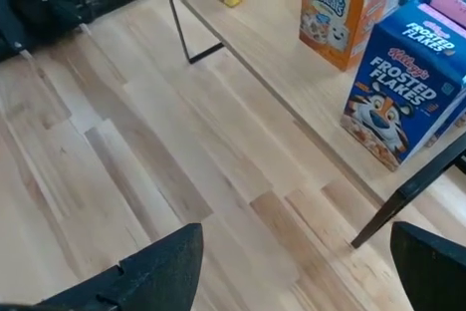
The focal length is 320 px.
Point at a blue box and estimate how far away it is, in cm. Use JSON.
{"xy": [428, 60], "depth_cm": 20.3}
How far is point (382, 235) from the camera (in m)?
0.429
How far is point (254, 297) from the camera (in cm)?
39.6
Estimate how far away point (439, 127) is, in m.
0.282
